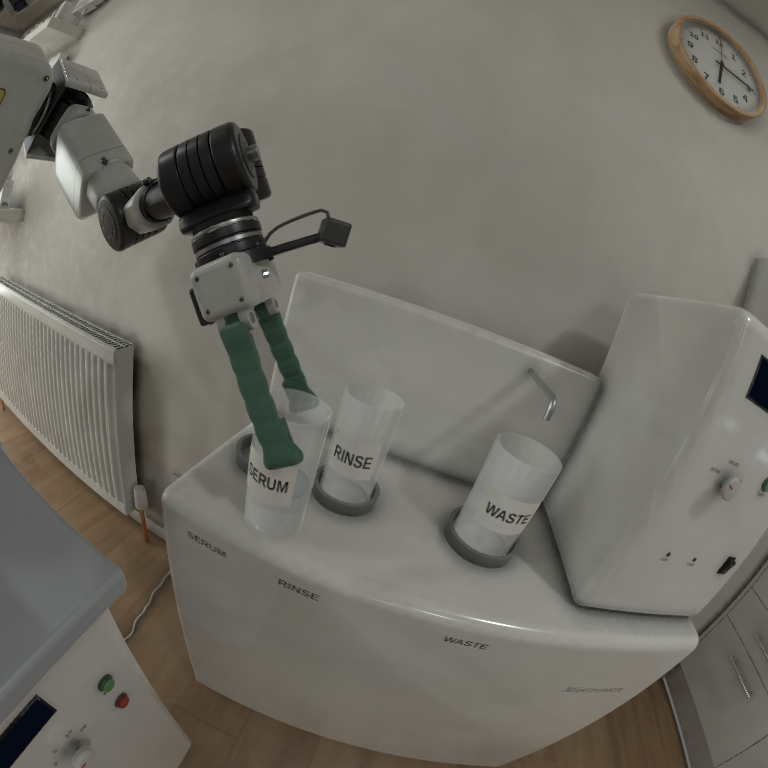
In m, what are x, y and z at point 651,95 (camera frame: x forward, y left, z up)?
(0.407, -0.563, 0.607)

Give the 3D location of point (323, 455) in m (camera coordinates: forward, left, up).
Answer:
(0.535, 0.094, -0.111)

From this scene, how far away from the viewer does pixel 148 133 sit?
62.3 centimetres

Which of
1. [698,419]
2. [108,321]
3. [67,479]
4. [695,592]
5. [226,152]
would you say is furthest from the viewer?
[67,479]

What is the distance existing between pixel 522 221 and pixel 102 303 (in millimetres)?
1105

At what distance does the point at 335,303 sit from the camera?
53.6 cm

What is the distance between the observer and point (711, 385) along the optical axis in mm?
250

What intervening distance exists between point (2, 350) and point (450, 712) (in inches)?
76.06

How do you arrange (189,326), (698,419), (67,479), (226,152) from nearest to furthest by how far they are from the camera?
(226,152)
(698,419)
(189,326)
(67,479)

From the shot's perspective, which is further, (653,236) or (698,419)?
(653,236)

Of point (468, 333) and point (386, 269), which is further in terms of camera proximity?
point (386, 269)

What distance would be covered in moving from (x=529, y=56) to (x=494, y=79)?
10.7cm

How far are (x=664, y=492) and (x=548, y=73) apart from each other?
2.462ft

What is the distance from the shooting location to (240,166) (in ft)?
0.736

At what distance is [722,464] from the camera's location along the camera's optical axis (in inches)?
10.07

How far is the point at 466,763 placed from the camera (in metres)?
0.485

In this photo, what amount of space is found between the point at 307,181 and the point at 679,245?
765 mm

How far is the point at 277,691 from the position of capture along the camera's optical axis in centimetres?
45.6

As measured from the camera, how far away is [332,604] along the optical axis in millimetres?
333

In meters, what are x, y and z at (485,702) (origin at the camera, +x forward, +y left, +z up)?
(0.361, -0.152, -0.478)

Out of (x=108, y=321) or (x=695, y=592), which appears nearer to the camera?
(x=695, y=592)

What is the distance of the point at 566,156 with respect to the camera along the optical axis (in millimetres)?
503

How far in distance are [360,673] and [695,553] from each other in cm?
47.8
